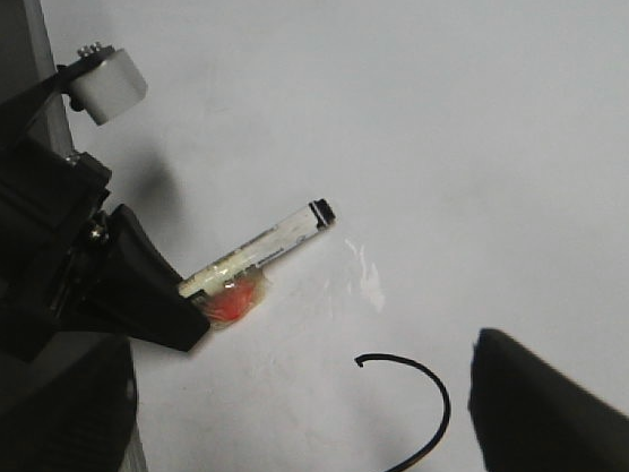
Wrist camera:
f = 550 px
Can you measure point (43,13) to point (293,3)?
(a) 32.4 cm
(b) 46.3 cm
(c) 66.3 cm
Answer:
a
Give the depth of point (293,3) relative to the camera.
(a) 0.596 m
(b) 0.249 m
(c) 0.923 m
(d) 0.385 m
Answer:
d
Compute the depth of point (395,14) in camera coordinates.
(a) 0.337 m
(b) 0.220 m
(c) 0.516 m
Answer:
a
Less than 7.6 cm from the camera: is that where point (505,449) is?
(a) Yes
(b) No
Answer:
b
